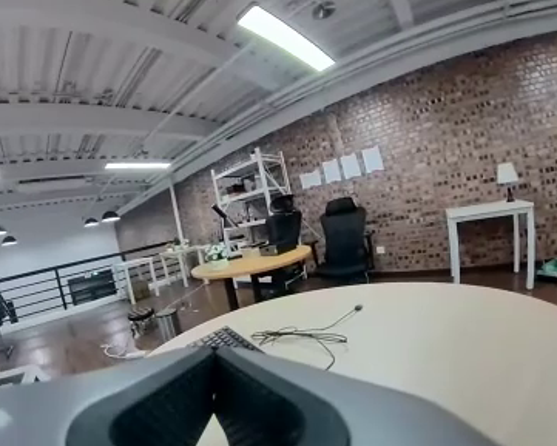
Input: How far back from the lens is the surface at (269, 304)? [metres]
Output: about 0.81 metres
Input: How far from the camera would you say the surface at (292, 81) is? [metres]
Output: about 3.13 metres
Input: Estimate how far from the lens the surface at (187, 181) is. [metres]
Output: about 4.84 metres
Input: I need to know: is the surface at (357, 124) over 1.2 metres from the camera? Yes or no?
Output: yes
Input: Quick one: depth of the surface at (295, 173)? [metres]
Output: about 3.49 metres
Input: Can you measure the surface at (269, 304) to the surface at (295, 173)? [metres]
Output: about 2.89 metres
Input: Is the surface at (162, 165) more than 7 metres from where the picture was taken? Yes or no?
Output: no
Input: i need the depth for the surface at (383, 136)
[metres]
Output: about 2.76 metres
